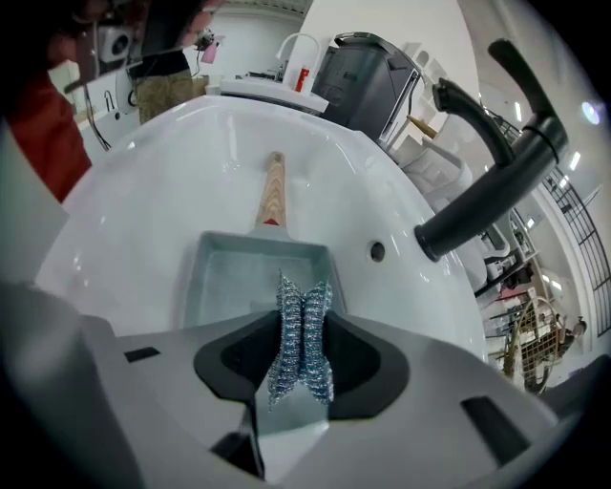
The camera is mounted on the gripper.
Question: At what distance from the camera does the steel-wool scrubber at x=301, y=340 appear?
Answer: about 8.9 centimeters

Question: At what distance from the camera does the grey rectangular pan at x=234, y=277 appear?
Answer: about 16.2 centimeters

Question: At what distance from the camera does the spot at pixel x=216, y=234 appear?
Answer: about 15.0 centimeters

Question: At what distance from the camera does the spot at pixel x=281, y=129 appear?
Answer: about 21.8 centimeters

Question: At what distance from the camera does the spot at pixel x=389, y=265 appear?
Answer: about 12.4 centimeters

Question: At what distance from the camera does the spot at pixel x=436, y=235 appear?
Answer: about 10.8 centimeters

